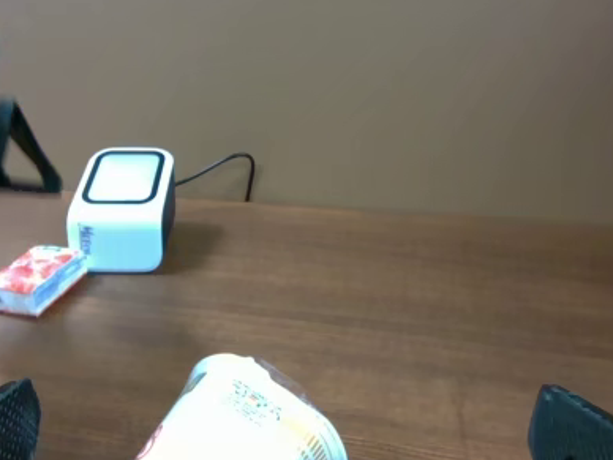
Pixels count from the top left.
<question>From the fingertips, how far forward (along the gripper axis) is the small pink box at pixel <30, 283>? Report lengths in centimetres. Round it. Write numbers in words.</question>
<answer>twenty-nine centimetres</answer>
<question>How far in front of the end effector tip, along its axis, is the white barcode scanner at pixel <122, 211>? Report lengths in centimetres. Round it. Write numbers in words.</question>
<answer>thirty-seven centimetres</answer>
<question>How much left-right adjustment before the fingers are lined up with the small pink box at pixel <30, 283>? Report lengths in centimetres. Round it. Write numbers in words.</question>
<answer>left by twenty-one centimetres</answer>
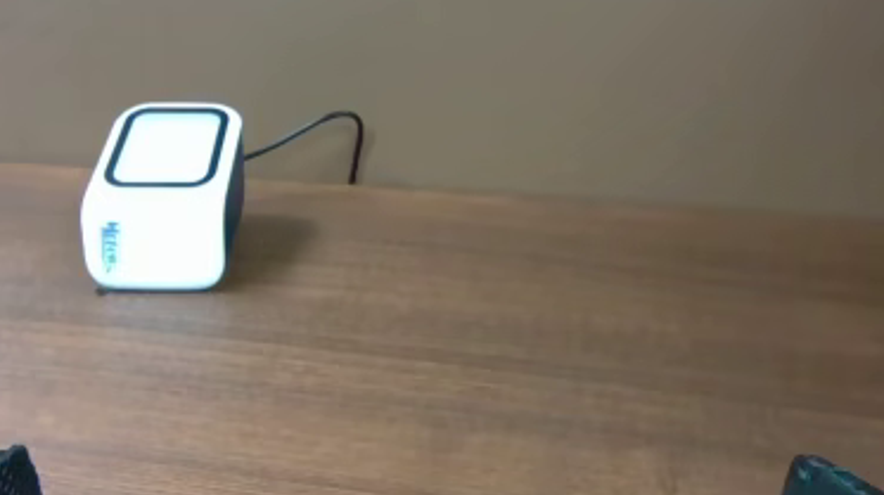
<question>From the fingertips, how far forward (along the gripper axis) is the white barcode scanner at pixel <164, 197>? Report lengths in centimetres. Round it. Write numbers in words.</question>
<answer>thirty-seven centimetres</answer>
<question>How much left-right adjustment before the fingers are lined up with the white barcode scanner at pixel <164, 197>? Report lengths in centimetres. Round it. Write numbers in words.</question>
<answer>left by fifteen centimetres</answer>
